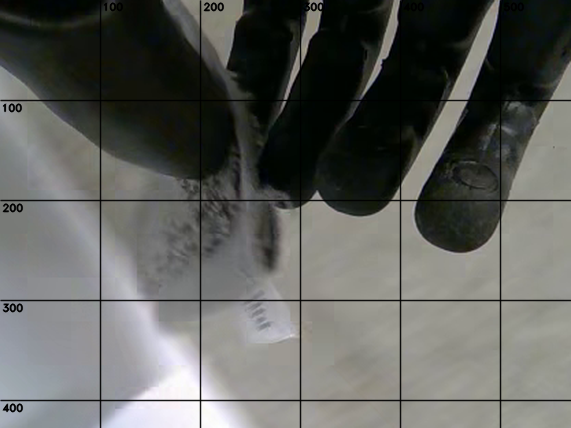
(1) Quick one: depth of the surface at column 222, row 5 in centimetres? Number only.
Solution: 61.8
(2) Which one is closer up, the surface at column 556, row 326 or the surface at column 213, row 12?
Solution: surface at column 556, row 326
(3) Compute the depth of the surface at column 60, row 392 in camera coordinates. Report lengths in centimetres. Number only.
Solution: 43.4
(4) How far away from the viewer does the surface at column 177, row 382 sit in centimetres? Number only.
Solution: 57.1
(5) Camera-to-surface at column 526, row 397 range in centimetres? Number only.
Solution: 54.1
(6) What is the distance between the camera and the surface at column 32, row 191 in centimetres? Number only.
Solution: 60.1
